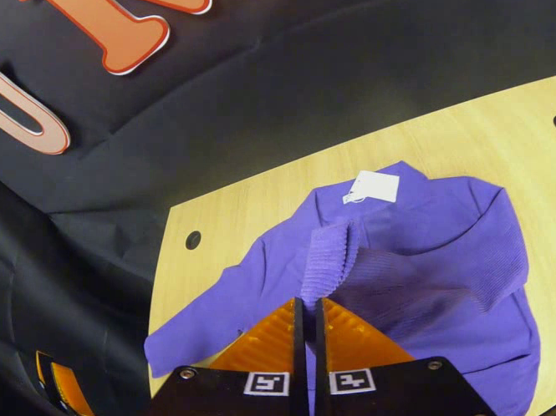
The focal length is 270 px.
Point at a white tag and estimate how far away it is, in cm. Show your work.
Pixel: (373, 187)
Edges: (351, 187), (398, 185)
Apparent span = √((398 - 351)² + (187 - 185)²) = 47 px
Real span ≈ 8.1 cm
Distance from the camera = focal length · real span / apparent span = 270 · 8.1 / 47 = 46.5 cm
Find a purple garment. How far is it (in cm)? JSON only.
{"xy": [447, 311], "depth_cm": 24.2}
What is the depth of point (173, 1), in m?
0.199
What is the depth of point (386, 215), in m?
0.408
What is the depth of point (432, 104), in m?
0.443
